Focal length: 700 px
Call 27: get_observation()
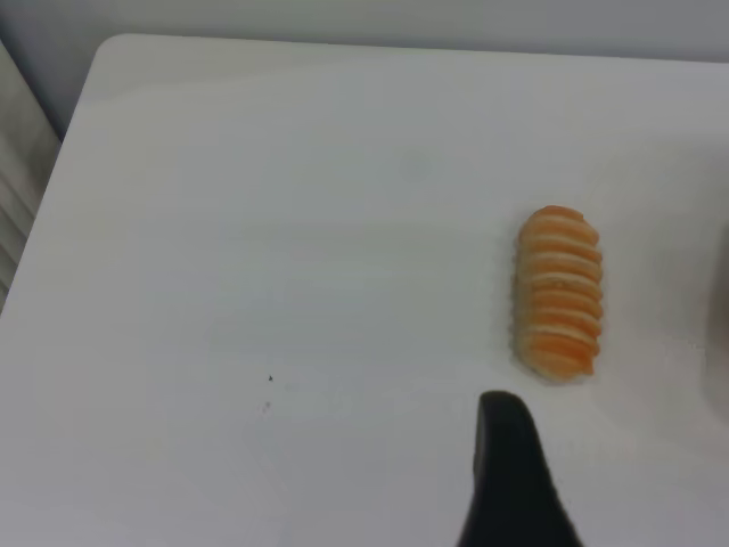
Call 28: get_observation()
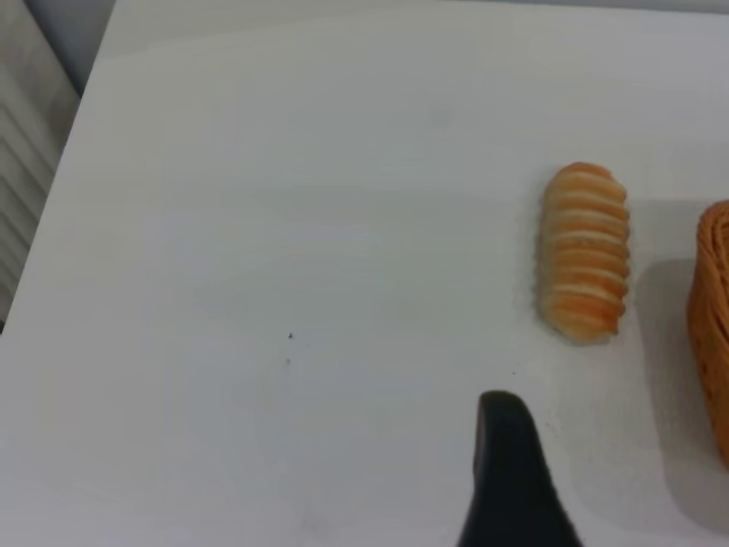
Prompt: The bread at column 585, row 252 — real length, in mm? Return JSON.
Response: {"result_mm": 144}

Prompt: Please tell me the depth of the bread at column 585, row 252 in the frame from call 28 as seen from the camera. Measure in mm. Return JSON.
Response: {"result_mm": 506}

